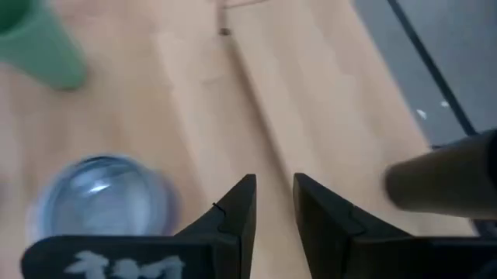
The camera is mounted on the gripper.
> The dark tumbler at pixel column 440, row 183 sits toward which compass direction, east or west, if this photo was taken with the camera level and looking north?
east
> Suppose each object is pasted where the other one was. Is the green cup at pixel column 39, row 49 now to the right or left of the dark tumbler at pixel column 440, row 183?
right
> Would a line sliding down from the top of the photo reach the dark tumbler at pixel column 440, row 183 before the green cup at pixel column 39, row 49?
no
